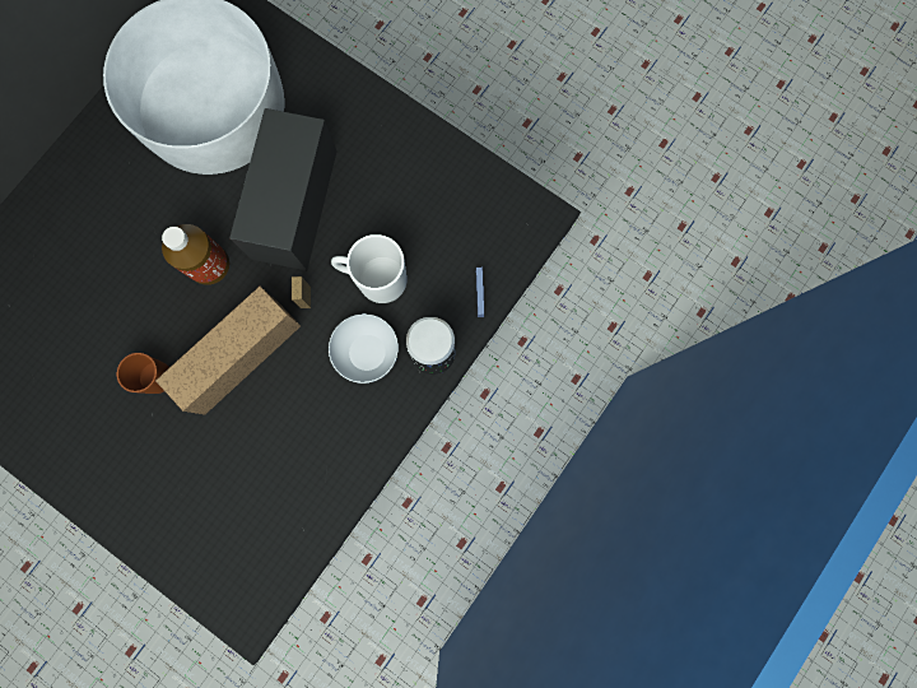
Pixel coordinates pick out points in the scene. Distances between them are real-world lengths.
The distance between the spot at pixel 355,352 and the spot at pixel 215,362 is 8 inches.
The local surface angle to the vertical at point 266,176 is 90 deg.
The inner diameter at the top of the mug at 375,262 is 3 inches.
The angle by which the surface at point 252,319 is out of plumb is 90 deg.
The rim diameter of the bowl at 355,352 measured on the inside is 4 inches.
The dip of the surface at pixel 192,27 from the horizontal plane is 86 deg.
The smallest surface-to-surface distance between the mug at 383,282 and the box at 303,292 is 2 inches.
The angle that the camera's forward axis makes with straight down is 9 deg.
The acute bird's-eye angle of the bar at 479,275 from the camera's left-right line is 88 deg.
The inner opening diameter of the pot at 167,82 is 9 inches.
